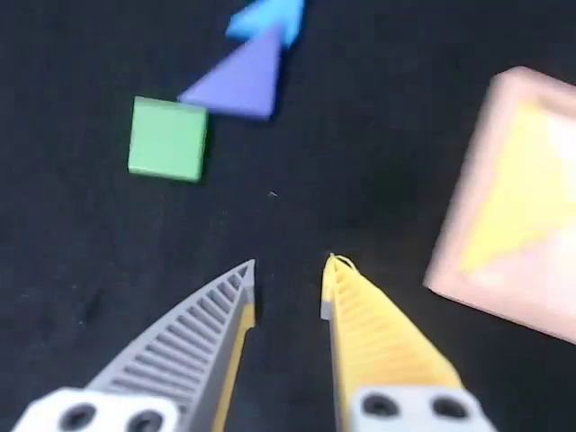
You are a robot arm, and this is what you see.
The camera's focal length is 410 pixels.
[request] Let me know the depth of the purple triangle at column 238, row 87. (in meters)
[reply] 0.198 meters
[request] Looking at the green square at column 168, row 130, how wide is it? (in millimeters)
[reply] 34 millimeters
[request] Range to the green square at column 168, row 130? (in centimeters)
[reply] 19.5 centimeters
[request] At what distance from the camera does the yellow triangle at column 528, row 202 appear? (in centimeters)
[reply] 20.4 centimeters
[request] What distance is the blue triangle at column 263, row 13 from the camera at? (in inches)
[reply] 7.8 inches
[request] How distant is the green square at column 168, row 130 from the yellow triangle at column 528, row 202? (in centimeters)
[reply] 18.0 centimeters
